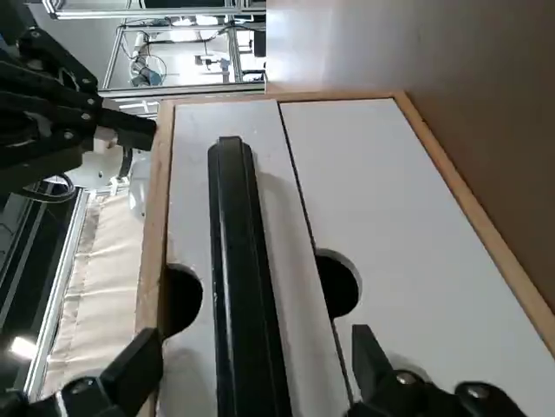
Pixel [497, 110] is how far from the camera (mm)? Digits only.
192

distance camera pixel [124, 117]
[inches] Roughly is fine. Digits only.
9

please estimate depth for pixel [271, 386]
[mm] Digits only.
128

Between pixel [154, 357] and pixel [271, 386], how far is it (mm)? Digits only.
46

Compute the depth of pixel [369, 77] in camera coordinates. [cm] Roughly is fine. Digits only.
36

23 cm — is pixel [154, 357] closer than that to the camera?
yep

